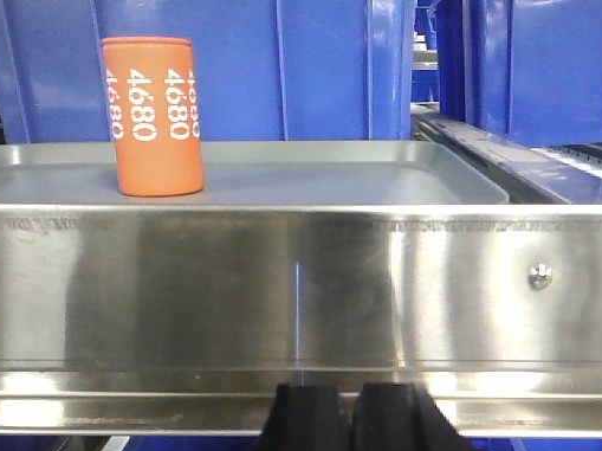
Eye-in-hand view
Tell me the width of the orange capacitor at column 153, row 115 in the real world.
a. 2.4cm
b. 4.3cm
b
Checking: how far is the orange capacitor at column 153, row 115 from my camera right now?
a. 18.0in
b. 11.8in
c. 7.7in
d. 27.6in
b
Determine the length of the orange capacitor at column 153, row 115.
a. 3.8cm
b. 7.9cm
b
